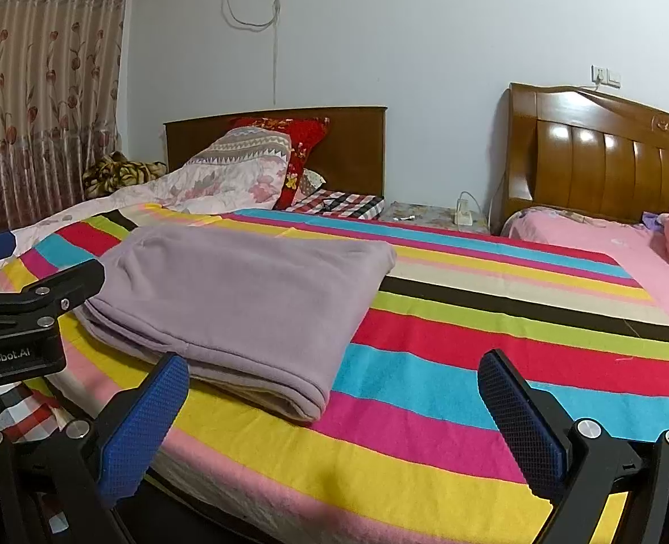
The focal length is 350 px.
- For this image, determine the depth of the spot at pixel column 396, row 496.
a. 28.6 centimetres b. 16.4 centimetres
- b
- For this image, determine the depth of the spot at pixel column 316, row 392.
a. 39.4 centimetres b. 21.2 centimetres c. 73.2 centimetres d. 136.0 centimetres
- b
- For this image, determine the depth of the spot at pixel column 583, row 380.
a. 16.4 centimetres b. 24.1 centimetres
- b
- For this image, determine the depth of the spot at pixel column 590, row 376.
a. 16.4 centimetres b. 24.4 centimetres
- b
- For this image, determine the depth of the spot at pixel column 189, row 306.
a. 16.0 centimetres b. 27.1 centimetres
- b
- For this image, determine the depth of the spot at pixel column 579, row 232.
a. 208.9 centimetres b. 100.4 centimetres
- b
